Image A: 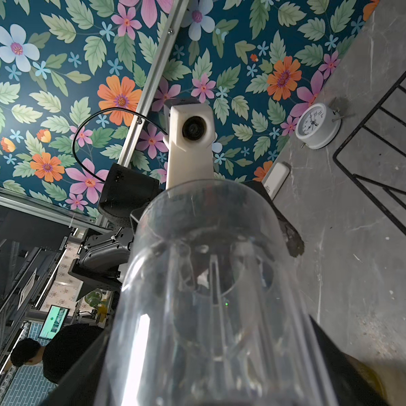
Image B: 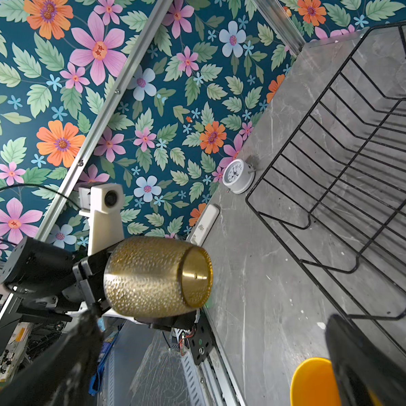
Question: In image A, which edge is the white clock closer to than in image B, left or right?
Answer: right

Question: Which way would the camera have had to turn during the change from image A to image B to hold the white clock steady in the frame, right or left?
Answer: left

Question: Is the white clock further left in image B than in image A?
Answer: yes

